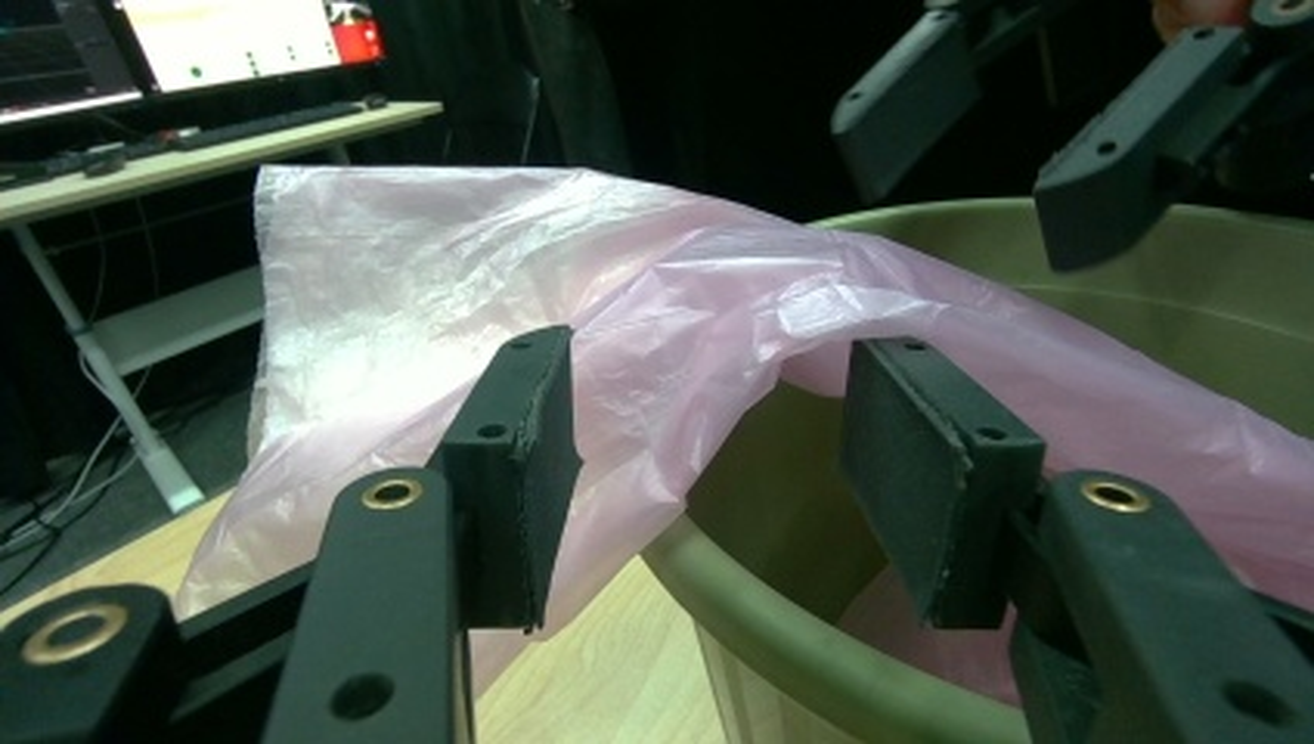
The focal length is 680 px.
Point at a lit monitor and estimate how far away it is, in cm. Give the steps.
Pixel: (218, 38)
Edges: (141, 46), (382, 46)
Size in pixels = 382 - 141 = 241 px
Real size ≈ 59.0 cm
Distance = focal length · real size / size in pixels = 680 · 59.0 / 241 = 166.5 cm
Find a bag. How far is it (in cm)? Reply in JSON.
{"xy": [466, 265], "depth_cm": 17.9}
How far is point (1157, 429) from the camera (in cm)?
11.9
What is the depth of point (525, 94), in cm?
206.8
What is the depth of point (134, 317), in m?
1.660
